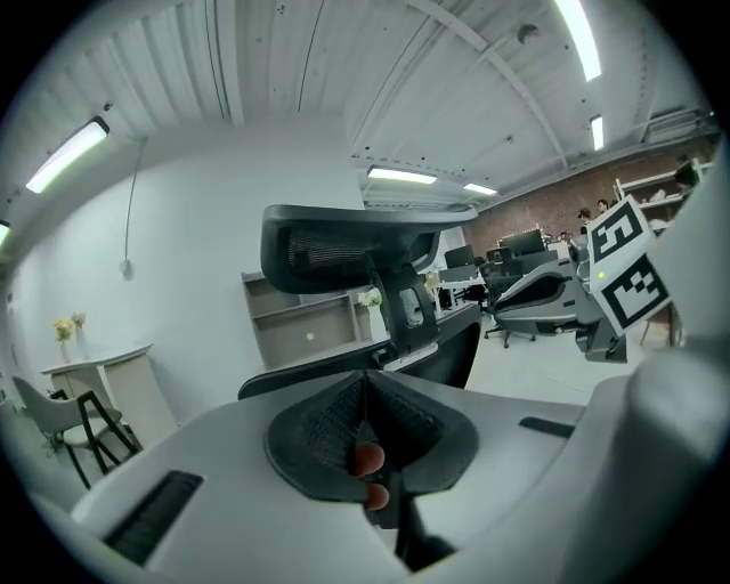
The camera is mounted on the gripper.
the spot at pixel (293, 326) distance from viewpoint:
108.0 cm.
depth at the spot at pixel (237, 370):
87.3 cm.
range the spot at pixel (243, 199) to the spot at pixel (293, 326):
97.6 cm.
the spot at pixel (398, 188) or the spot at pixel (243, 199) nearer camera:
The spot at pixel (243, 199).
the spot at pixel (258, 208) z-depth:
103.1 cm.
depth to the spot at pixel (225, 200):
93.4 cm.
depth of the spot at pixel (411, 349):
20.5 cm.
